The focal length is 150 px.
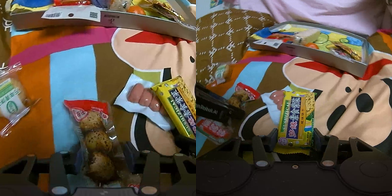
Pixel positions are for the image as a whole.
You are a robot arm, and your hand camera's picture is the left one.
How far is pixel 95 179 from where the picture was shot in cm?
12.4

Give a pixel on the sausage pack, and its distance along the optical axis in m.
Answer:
(142, 98), 0.197 m

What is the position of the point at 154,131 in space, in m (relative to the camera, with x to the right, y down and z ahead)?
(0.070, 0.041, 0.177)

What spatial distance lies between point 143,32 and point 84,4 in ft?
0.36

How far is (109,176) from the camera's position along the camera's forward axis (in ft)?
0.41

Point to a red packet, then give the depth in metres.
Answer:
[70, 0], 0.196 metres

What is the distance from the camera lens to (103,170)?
0.406ft

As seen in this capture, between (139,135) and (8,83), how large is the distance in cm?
16.5

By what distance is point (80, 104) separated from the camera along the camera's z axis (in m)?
0.17

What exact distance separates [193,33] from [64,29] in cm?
23.5

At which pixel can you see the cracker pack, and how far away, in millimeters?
(181, 106), 175 millimeters

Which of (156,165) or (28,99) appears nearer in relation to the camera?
(156,165)

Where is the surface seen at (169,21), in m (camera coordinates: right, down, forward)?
(0.116, -0.130, 0.211)

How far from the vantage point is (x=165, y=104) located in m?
0.18

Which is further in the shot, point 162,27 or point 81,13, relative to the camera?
point 162,27

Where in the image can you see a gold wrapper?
(163, 6)

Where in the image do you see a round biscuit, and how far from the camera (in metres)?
[6,100], 0.149 metres

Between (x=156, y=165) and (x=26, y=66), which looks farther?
(x=26, y=66)

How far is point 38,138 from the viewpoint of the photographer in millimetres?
155

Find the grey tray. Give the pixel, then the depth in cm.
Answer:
(124,21), 22.2 cm

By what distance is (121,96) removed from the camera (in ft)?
0.67

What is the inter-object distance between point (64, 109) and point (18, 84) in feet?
0.21

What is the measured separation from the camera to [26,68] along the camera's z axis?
0.621 ft
